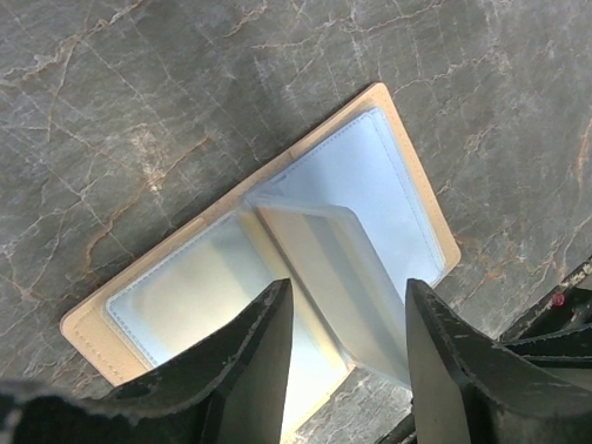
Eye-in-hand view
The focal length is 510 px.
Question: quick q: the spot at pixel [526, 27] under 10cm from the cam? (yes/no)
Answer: no

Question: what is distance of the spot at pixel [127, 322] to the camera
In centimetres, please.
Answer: 18.3cm

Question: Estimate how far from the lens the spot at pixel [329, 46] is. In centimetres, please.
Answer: 21.2cm

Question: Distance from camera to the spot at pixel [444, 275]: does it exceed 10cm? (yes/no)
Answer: yes

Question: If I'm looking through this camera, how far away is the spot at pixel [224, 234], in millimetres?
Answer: 196mm

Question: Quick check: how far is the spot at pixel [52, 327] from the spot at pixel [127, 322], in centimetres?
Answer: 2.3cm

